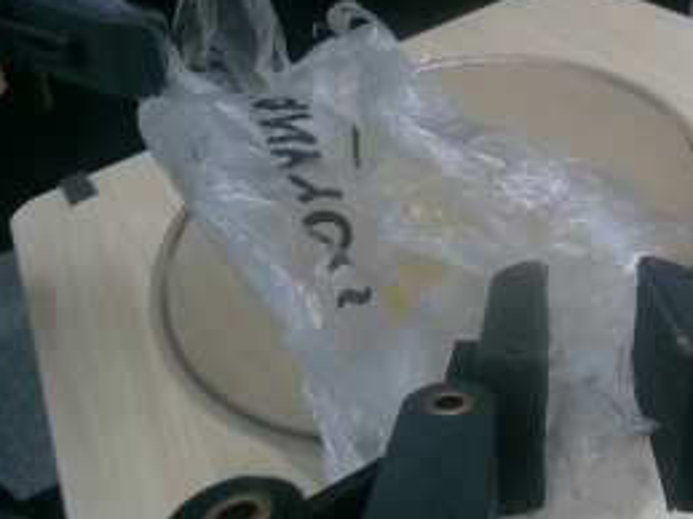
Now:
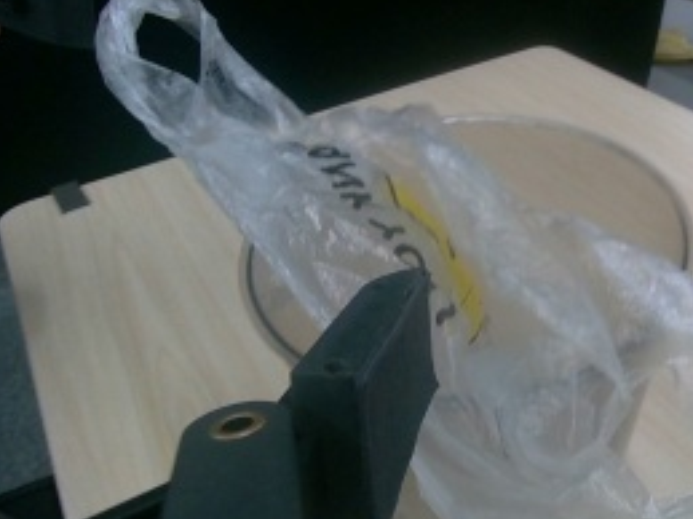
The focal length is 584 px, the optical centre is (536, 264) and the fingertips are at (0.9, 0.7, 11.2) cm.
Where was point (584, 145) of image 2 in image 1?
[585, 83]
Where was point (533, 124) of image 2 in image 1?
[522, 62]
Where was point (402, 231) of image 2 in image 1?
[338, 194]
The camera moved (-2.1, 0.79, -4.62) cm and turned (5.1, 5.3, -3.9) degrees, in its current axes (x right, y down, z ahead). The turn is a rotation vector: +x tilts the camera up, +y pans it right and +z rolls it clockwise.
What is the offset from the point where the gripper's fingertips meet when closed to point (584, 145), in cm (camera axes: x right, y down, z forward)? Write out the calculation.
In image 1: (585, 83)
Lens distortion: small
With the camera's turn undone = (585, 83) rotated by (-5.1, -5.3, 3.9) degrees = (540, 141)
Parallax in x = 540 - 584 = -44 px
Pixels from centre = 540 - 536 = 4 px
Depth = (focal length * move right - pixels from centre * move ahead) / parallax = (584 * (-2.1) - 4 * (-4.62)) / (-44) = (-1226.4 - (-18.48)) / (-44) = -1207.92 / (-44) = 27.5 cm
Right of the camera = (x - centre x) * depth / focal length = (584 - 536) * 27.5 / 584 = 2.3 cm
Down from the camera = (y - centre y) * depth / focal length = (145 - 264) * 27.5 / 584 = -5.6 cm
From the fingertips = (right, down, depth) - fingertips = (2.3, -5.6, 27.5) - (0.9, 0.7, 11.2) = (1.4, -6.3, 16.3) cm
Would closing now pinch that exact spot? no
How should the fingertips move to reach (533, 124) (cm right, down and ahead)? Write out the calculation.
In image 1: (522, 62)
Lens distortion: small
With the camera's turn undone = (522, 62) rotated by (-5.1, -5.3, 3.9) degrees = (481, 115)
Parallax in x = 481 - 533 = -52 px
Pixels from centre = 481 - 536 = -55 px
Depth = (focal length * move right - pixels from centre * move ahead) / parallax = (584 * (-2.1) - (-55) * (-4.62)) / (-52) = (-1226.4 - 254.1) / (-52) = -1480.5 / (-52) = 28.5 cm
Right of the camera = (x - centre x) * depth / focal length = (533 - 536) * 28.5 / 584 = -0.1 cm
Down from the camera = (y - centre y) * depth / focal length = (124 - 264) * 28.5 / 584 = -6.8 cm
From the fingertips = (right, down, depth) - fingertips = (-0.1, -6.8, 28.5) - (0.9, 0.7, 11.2) = (-1.0, -7.5, 17.3) cm
Would closing now pinch that exact spot? no
